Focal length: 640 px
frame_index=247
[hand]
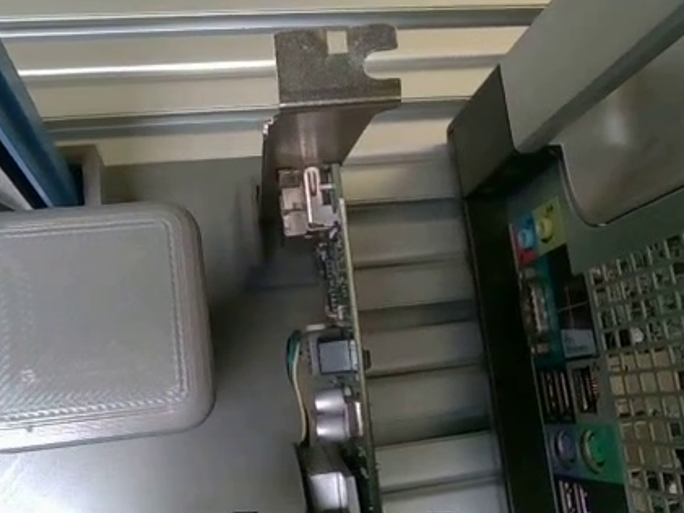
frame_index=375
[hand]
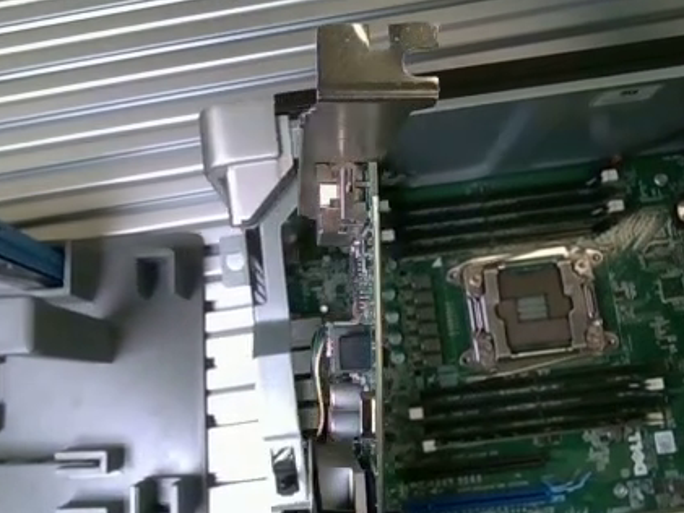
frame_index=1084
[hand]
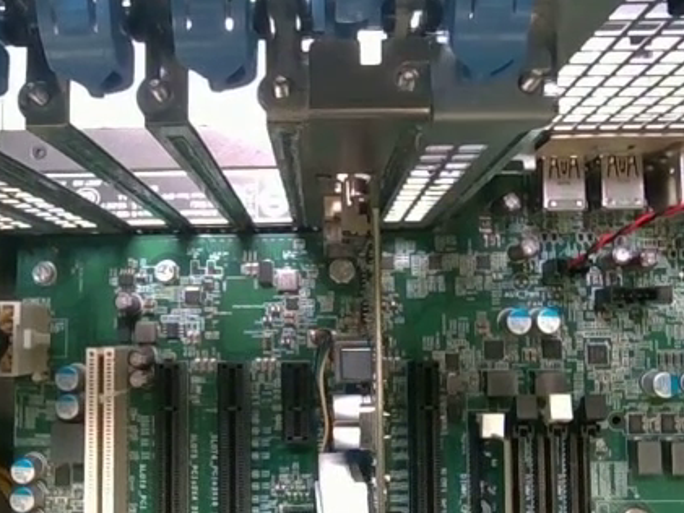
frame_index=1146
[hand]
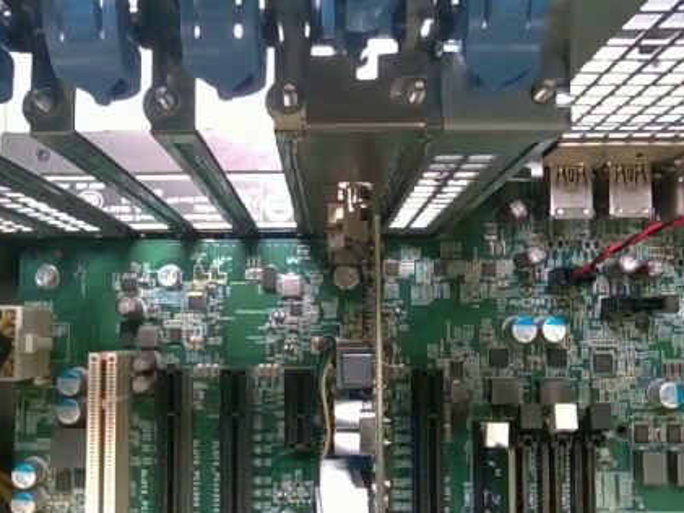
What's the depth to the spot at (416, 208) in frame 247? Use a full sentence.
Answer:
From the lens, the spot at (416, 208) in frame 247 is about 24.2 centimeters away.
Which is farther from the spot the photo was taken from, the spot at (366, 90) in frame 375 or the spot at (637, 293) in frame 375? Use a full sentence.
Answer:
From the camera's viewpoint, the farther of the spot at (366, 90) in frame 375 and the spot at (637, 293) in frame 375 is the spot at (637, 293) in frame 375.
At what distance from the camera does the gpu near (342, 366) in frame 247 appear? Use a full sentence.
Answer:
The camera sees the gpu near (342, 366) in frame 247 at a depth of 13.6 centimeters.
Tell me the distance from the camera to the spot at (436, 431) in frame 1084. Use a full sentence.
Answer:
The distance from the camera to the spot at (436, 431) in frame 1084 is 20.6 centimeters.
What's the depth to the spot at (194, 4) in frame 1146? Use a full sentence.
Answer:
The estimated depth of the spot at (194, 4) in frame 1146 from the camera is 9.2 centimeters.
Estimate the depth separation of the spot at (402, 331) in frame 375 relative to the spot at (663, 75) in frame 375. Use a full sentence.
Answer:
The difference in camera distance, the spot at (402, 331) in frame 375 minus the spot at (663, 75) in frame 375, is 12.6 centimeters.
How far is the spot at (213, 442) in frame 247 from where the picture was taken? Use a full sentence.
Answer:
In camera coordinates, the spot at (213, 442) in frame 247 has a depth of 20.2 centimeters.
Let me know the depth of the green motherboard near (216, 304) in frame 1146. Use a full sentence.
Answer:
As far as I can tell, the green motherboard near (216, 304) in frame 1146 is 21.0 centimeters from the camera.
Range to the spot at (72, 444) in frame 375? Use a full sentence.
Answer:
Measured from the camera, the spot at (72, 444) in frame 375 is 42.1 centimeters away.
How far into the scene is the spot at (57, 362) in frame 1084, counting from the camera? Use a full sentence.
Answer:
The spot at (57, 362) in frame 1084 appears at a camera distance of 20.5 centimeters.
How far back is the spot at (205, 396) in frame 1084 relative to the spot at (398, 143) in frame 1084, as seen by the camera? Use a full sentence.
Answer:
The distance from the camera to the spot at (205, 396) in frame 1084 exceeds that to the spot at (398, 143) in frame 1084 by 8.6 centimeters.
